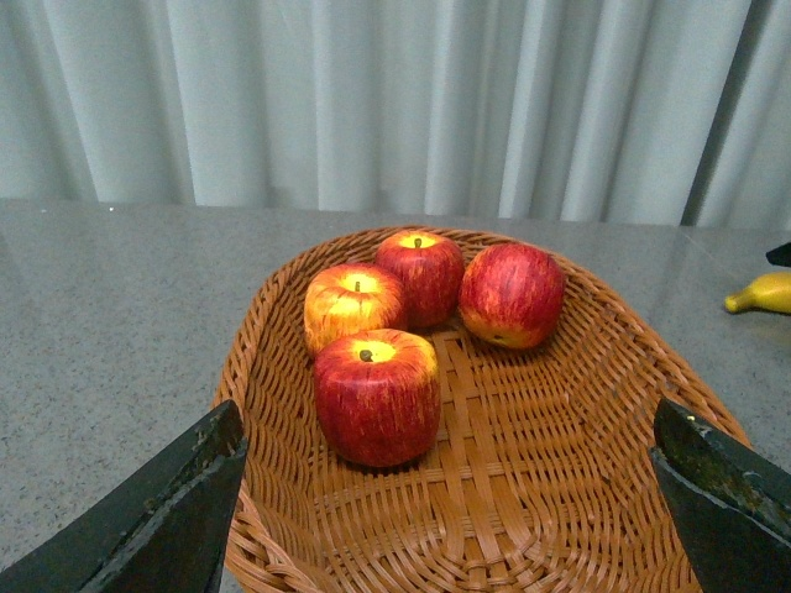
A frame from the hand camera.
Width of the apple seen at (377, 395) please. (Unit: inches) 2.5 in, roughly.
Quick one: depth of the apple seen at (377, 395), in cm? It's 23.3 cm away.
